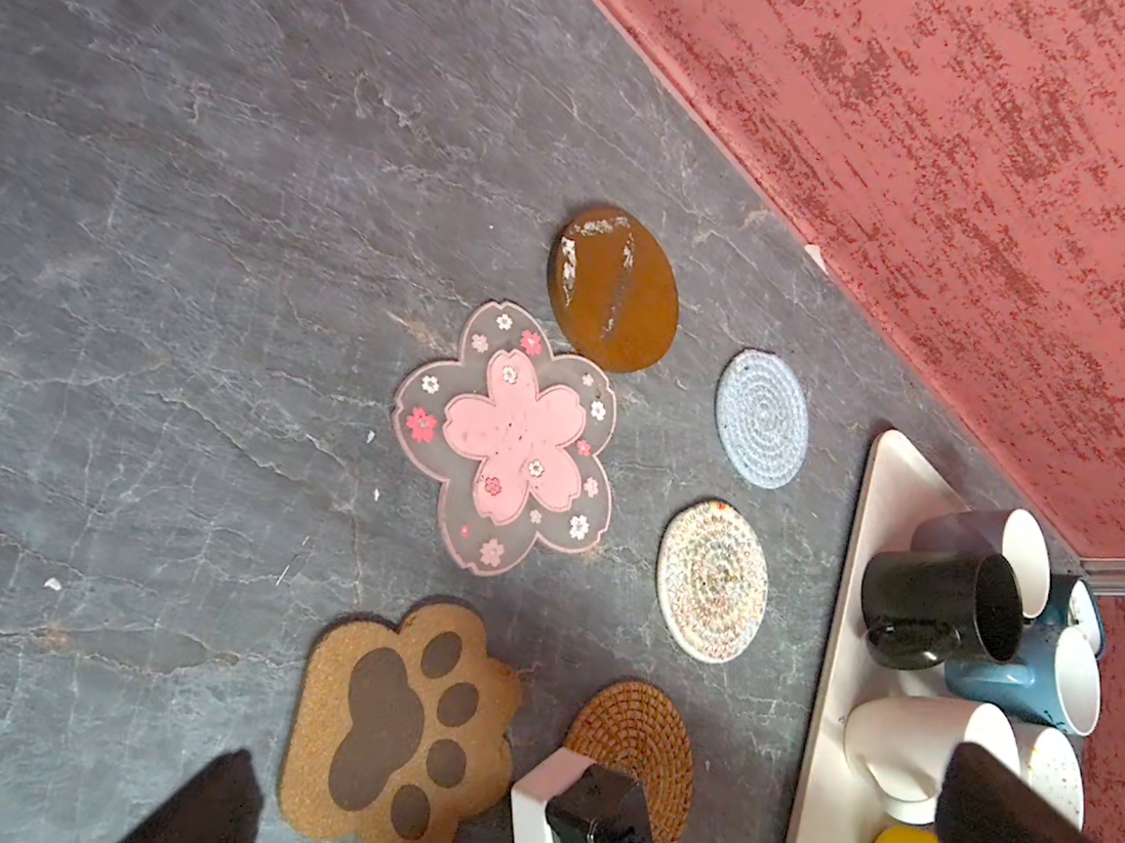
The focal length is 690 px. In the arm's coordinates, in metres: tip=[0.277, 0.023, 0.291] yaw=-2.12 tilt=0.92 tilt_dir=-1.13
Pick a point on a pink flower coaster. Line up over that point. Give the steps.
Pink flower coaster: at (507, 415)
Going straight down, the gripper lands at: (222, 656)
Gap right in the image ≈ 0.140 m
Gap up in the image ≈ 0.123 m
Image right, in the arm's axes = (cos(yaw), sin(yaw)) = (cos(-2.12), sin(-2.12)) = (-0.522, -0.853)
Image up, in the arm's axes = (-sin(yaw), cos(yaw)) = (0.853, -0.522)
Move = gap right * image right + gap up * image up = 0.140 * (-0.522, -0.853) + 0.123 * (0.853, -0.522) = (0.032, -0.184) m
Goal = tip + move = (0.277, 0.023) + (0.032, -0.184) = (0.309, -0.161) m
Length of the move = sqrt(0.032^2 + (-0.184)^2) = 0.187 m
Lined up before the move (within 0.02 m)? 0.187 >= 0.02, so no
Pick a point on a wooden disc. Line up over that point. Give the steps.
Wooden disc: at (616, 305)
Going straight down, the gripper lands at: (222, 656)
Gap right in the image ≈ 0.217 m
Gap up in the image ≈ 0.204 m
Image right, in the arm's axes = (cos(yaw), sin(yaw)) = (cos(-2.12), sin(-2.12)) = (-0.522, -0.853)
Image up, in the arm's axes = (-sin(yaw), cos(yaw)) = (0.853, -0.522)
Move = gap right * image right + gap up * image up = 0.217 * (-0.522, -0.853) + 0.204 * (0.853, -0.522) = (0.061, -0.292) m
Goal = tip + move = (0.277, 0.023) + (0.061, -0.292) = (0.338, -0.269) m
Length of the move = sqrt(0.061^2 + (-0.292)^2) = 0.298 m
Lined up before the move (within 0.02 m)? 0.298 >= 0.02, so no
